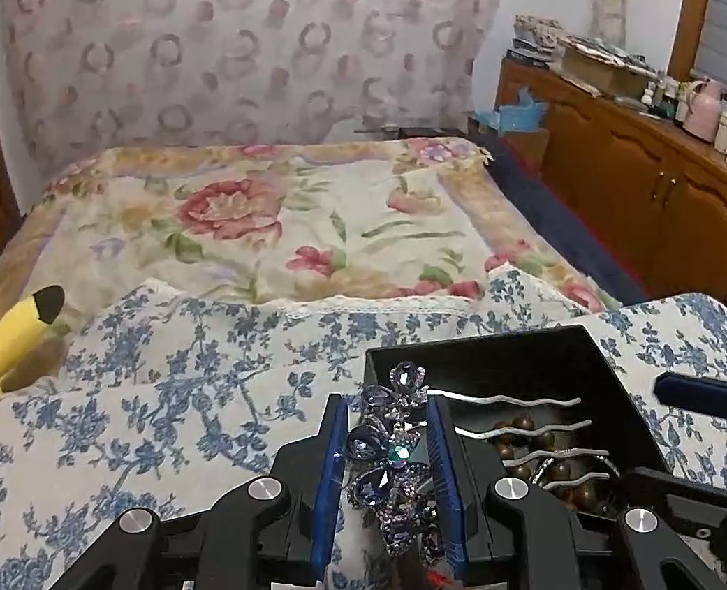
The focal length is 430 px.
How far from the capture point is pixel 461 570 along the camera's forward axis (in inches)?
2.51

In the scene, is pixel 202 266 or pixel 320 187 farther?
pixel 320 187

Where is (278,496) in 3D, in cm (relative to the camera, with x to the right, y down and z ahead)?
(-1.7, 4.0, 7.8)

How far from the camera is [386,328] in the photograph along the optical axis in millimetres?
655

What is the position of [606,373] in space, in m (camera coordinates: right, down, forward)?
(0.130, 0.042, 0.202)

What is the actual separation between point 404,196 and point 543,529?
1.029 metres

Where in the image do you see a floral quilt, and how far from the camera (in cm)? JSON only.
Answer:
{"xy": [278, 230], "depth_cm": 90.0}

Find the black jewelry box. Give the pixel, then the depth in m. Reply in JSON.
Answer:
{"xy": [599, 363], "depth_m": 0.208}

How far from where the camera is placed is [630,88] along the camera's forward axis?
52.26 inches

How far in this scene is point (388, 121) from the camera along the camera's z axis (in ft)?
6.500

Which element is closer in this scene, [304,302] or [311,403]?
[311,403]

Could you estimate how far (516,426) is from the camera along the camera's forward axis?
22.1 cm

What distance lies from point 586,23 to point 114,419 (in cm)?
249.2

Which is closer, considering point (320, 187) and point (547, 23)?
point (320, 187)

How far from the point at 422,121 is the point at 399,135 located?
0.442ft

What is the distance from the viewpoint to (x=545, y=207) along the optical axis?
1.065 metres

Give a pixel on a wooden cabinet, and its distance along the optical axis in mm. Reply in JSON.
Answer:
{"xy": [669, 188], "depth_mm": 1147}

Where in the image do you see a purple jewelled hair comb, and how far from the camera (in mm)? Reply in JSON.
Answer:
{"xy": [397, 454], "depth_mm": 120}

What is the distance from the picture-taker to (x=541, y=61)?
5.589ft

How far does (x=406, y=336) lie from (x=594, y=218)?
1.281m

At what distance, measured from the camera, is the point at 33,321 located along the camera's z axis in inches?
17.19
